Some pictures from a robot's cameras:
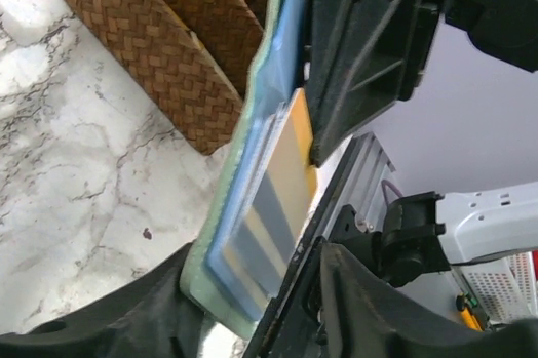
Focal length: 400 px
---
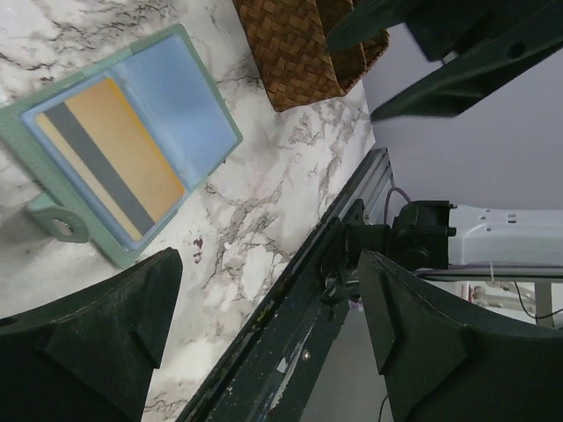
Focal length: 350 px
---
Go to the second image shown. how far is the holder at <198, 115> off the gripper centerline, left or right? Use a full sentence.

In the left-right direction, the holder at <198, 115> is displaced from the claw by 0.060 m to the left.

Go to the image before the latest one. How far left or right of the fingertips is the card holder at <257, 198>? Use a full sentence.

The sideways correction needed to align the end effector with the card holder at <257, 198> is 0.002 m to the left.

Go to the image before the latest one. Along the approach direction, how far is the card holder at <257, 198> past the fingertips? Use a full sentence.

The approach depth from the fingertips to the card holder at <257, 198> is about 0.007 m.

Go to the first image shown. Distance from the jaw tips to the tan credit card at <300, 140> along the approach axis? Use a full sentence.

The tan credit card at <300, 140> lies ahead of the gripper tips, along the gripper axis, by 0.043 m.

